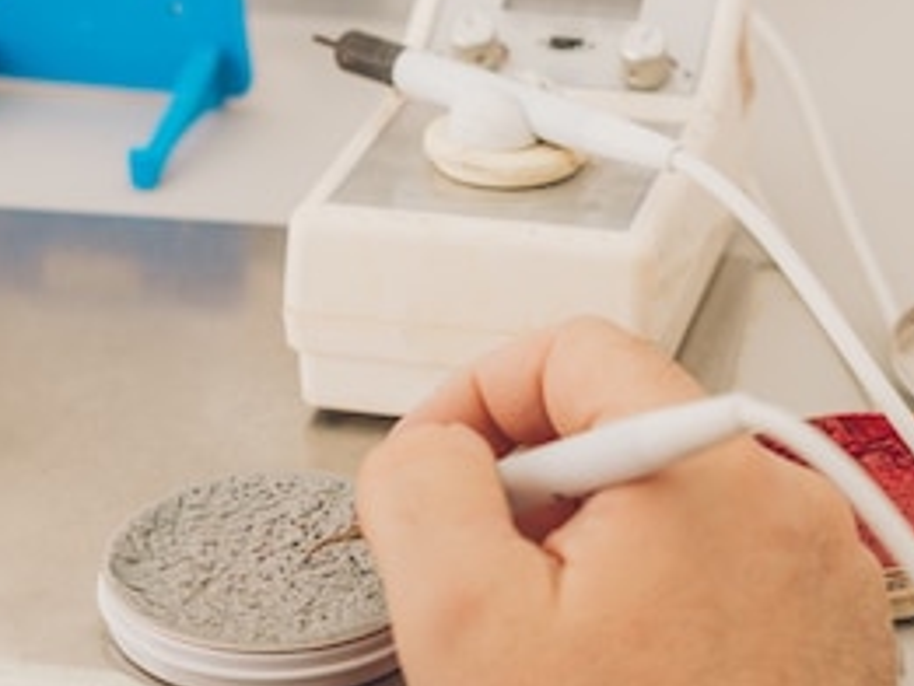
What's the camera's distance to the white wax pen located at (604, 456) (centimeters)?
88.0 cm

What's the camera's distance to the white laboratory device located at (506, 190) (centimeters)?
103.3 cm

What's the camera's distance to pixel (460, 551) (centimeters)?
88.4 cm

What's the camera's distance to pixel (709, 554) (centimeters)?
88.0 cm

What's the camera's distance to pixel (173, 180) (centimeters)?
121.1 cm

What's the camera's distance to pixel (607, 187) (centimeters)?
103.6 cm

